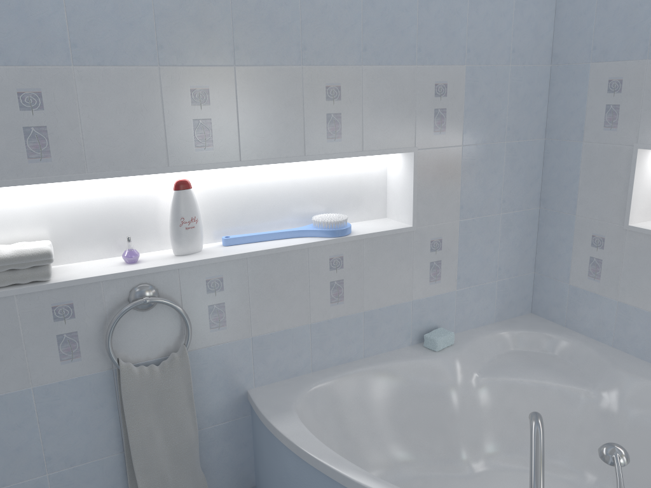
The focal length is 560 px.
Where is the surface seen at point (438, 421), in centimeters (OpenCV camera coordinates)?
(48, 75, 239)

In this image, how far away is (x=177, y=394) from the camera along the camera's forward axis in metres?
2.01

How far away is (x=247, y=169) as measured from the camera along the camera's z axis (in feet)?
7.27

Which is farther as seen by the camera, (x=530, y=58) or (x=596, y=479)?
(x=530, y=58)

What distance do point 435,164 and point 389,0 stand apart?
683 mm

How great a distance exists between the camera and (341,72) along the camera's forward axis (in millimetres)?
2101

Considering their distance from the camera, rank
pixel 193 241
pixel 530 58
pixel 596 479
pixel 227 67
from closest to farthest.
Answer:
pixel 227 67
pixel 193 241
pixel 596 479
pixel 530 58

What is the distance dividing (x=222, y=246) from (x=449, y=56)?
1.20m

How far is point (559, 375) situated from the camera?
2.45 meters

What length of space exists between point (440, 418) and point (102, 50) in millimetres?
1892

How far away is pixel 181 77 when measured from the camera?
1839mm

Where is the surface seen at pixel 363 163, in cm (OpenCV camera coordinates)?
(17, -35, 246)

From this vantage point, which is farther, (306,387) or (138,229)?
(306,387)

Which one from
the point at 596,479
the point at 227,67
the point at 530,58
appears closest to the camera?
the point at 227,67

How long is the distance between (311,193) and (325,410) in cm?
89

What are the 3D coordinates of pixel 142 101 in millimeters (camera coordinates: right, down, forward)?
(-583, -455, 1799)

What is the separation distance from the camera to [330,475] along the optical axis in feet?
5.78

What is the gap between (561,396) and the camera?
237 cm

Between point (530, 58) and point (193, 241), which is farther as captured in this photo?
point (530, 58)

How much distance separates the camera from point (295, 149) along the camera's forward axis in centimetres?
208

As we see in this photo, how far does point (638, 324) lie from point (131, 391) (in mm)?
2043

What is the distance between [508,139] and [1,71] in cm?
200

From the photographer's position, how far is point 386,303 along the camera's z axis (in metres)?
2.45
